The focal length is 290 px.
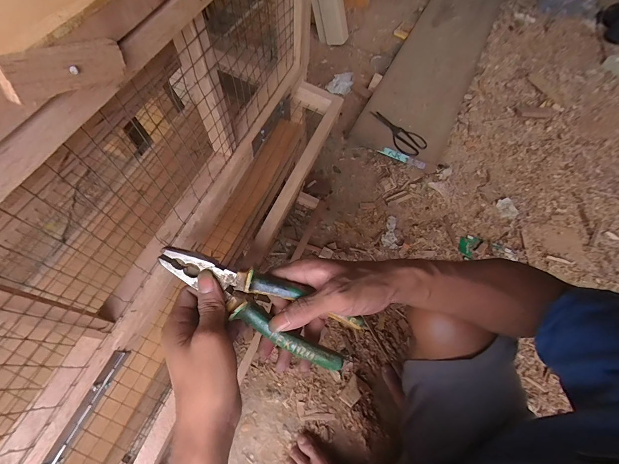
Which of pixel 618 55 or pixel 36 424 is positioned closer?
pixel 36 424

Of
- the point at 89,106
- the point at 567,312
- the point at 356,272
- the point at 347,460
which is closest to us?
the point at 89,106

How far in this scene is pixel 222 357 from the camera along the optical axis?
21.8cm

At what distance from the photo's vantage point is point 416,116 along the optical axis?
919 millimetres

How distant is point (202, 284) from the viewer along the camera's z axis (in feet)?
0.833

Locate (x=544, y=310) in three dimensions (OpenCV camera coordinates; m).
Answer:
(0.242, 0.081, 0.298)

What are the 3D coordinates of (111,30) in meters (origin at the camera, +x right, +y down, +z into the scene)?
(-0.105, -0.107, 0.153)

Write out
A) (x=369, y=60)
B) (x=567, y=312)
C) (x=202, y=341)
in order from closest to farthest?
(x=202, y=341), (x=567, y=312), (x=369, y=60)

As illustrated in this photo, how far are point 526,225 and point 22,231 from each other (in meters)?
1.073

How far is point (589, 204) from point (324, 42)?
1.069 m

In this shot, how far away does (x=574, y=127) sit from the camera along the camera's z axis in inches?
39.71

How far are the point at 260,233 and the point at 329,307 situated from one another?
152mm

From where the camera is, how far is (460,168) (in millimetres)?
906

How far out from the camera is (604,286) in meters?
0.750

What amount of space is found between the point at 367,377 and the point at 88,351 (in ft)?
1.866

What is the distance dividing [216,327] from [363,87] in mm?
1024

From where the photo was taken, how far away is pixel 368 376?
0.661 m

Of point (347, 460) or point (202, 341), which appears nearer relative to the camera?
point (202, 341)

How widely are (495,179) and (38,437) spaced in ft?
3.558

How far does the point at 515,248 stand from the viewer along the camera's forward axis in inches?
31.28

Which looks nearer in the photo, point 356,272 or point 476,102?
point 356,272

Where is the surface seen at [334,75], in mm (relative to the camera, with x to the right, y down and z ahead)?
(92, -572, 1062)

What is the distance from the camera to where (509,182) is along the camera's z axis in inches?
35.34
